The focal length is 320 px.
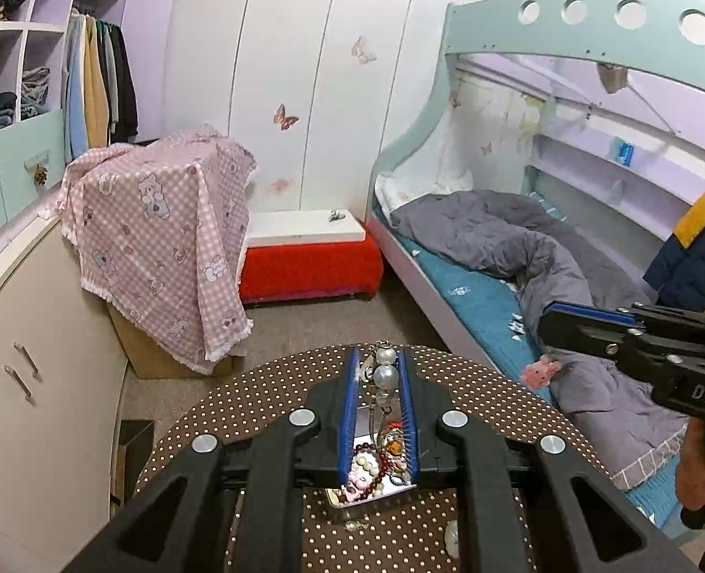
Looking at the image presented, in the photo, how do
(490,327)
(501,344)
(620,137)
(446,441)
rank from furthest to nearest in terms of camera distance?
(620,137), (490,327), (501,344), (446,441)

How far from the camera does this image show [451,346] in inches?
42.28

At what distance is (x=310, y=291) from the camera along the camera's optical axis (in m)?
1.55

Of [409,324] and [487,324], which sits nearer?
[487,324]

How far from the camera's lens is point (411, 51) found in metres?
1.29

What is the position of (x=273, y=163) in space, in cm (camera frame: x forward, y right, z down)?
(148.1, -40.2, -60.4)

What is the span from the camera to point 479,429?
7.3 centimetres

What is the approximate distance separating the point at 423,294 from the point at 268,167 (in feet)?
3.17

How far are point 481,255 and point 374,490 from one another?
1103mm

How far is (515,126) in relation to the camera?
1.68 meters

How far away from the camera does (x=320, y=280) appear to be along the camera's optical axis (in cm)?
153.0

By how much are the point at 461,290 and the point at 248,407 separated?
0.94m

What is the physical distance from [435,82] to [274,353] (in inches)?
61.90

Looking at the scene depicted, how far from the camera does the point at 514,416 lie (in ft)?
1.18

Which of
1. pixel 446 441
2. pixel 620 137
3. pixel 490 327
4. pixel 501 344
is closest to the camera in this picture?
pixel 446 441

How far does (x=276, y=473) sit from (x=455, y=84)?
1.89 meters

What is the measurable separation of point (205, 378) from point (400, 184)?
133.5cm

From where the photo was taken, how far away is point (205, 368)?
1060 millimetres

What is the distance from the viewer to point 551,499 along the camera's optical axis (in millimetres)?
48

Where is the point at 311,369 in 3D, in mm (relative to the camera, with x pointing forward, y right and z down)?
(408, -54, 108)

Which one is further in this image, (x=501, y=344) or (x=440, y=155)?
(x=440, y=155)

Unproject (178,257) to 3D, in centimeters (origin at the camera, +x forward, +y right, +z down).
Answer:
(83.7, -51.0, -8.2)

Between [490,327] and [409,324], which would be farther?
[409,324]
